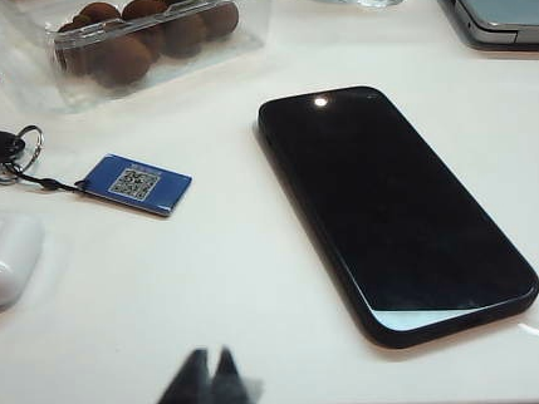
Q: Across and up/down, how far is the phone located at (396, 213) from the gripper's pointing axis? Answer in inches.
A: Move the gripper 2.7 in right and 3.2 in down.
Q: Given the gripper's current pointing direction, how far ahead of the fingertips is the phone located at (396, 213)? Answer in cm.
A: 15.9 cm.
